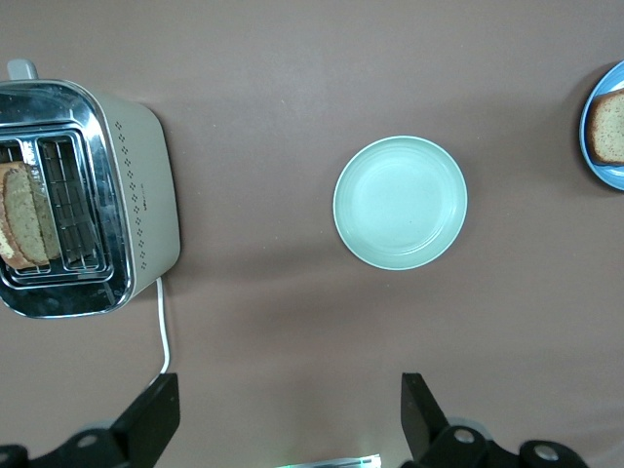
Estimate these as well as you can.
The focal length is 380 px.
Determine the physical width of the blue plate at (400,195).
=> approximately 198 mm
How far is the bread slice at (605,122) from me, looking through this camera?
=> approximately 535 mm
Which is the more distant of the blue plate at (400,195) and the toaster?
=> the blue plate
